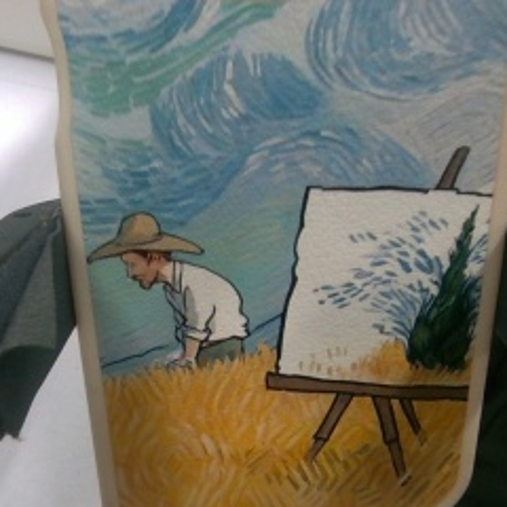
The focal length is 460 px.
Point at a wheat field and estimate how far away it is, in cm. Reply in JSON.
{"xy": [212, 436], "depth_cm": 8.6}
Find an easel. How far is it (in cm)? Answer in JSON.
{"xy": [383, 393], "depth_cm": 8.6}
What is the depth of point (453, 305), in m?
0.083
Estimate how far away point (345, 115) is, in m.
0.076
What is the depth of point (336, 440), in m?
0.087
